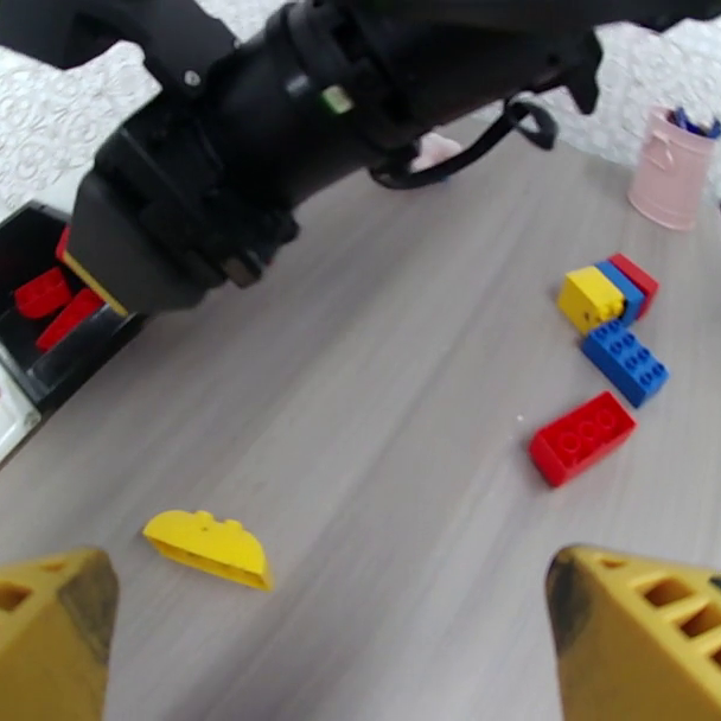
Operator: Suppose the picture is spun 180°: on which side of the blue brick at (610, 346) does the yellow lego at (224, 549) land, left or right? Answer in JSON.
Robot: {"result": "right"}
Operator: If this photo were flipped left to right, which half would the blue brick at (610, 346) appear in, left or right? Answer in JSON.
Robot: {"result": "left"}
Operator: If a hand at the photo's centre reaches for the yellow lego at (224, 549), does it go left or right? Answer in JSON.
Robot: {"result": "left"}
